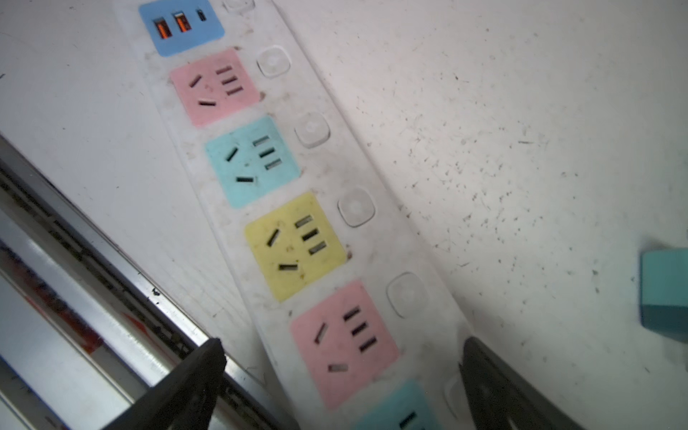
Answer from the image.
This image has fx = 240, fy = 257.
Relative to the jaws, the side-to-side position of the power strip seen at <364, 330> is 1.0 cm right.
Ignoring sideways offset, the power strip seen at <364, 330> is ahead of the fingertips along the tool axis by 0.6 cm.
